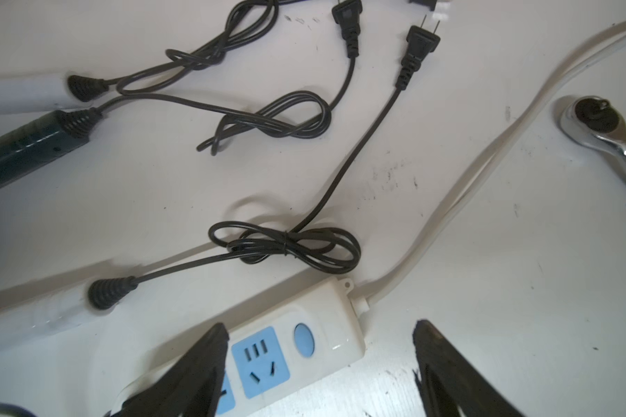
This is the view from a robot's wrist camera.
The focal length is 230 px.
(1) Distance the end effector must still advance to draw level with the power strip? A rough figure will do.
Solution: 44 millimeters
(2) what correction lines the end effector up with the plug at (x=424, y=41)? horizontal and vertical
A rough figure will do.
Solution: right 93 millimeters, up 116 millimeters
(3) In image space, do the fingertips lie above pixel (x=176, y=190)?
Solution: no
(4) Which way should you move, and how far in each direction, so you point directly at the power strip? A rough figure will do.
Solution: left 13 millimeters, down 67 millimeters
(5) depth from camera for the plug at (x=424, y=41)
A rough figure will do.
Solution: 207 millimeters
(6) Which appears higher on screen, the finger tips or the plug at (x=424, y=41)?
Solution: the plug at (x=424, y=41)
